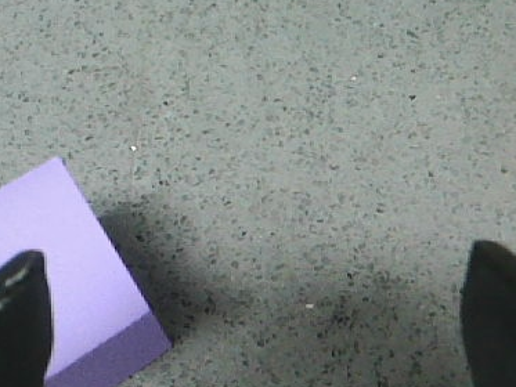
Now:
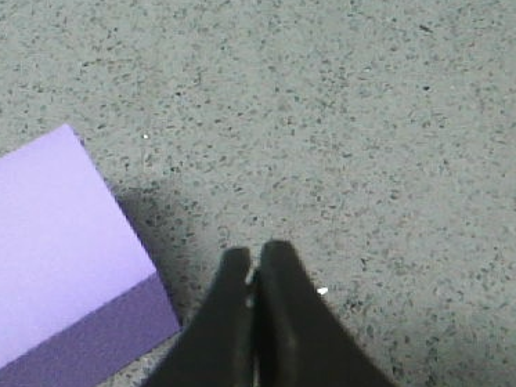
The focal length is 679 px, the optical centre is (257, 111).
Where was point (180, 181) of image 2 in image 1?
[169, 195]
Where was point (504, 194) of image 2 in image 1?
[486, 206]
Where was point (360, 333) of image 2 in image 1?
[346, 348]
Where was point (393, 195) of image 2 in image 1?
[379, 208]
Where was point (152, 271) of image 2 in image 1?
[146, 310]
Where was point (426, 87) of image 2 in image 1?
[412, 96]
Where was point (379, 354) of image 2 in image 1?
[365, 369]
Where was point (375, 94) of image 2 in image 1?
[362, 104]
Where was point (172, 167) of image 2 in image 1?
[161, 181]
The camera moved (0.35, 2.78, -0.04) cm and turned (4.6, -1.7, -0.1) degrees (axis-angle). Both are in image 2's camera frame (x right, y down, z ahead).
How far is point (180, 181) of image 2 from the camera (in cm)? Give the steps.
Same point in image 1: (169, 195)
Lens distortion: small
Corrected for the turn = (169, 195) rotated by (-4.6, 1.7, 0.1) degrees = (188, 251)
Disparity in y = 251 - 181 = 70 px
Pixels from centre = 251 - 111 = 140 px
Depth = (focal length × move down - pixels from centre × move ahead) / disparity = (679 × 2.78 - 140 × (-0.04)) / 70 = (1887.62 - (-5.6)) / 70 = 1893.22 / 70 = 27.0 cm
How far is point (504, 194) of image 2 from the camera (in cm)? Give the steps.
Same point in image 1: (486, 206)
Lens distortion: small
Corrected for the turn = (486, 206) rotated by (-4.6, 1.7, 0.1) degrees = (512, 264)
Disparity in y = 264 - 194 = 70 px
Pixels from centre = 264 - 111 = 153 px
Depth = (focal length × move down - pixels from centre × move ahead) / disparity = (679 × 2.78 - 153 × (-0.04)) / 70 = (1887.62 - (-6.12)) / 70 = 1893.74 / 70 = 27.1 cm
